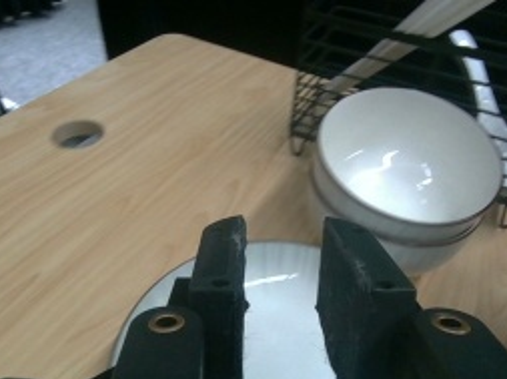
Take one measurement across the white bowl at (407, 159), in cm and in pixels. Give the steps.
Real span ≈ 11.2 cm
Edge pixels: (329, 113), (477, 222)
Apparent span = √((477 − 329)² + (222 − 113)²) = 184 px
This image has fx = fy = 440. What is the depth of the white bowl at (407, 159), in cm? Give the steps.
Distance from the camera = focal length × real span / apparent span = 440 × 11.2 / 184 = 26.8 cm
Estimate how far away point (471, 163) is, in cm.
27.8
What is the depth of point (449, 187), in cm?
27.2
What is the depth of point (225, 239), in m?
0.096
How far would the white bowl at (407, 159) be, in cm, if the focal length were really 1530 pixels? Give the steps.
Distance from the camera = focal length × real span / apparent span = 1530 × 11.2 / 184 = 93.1 cm
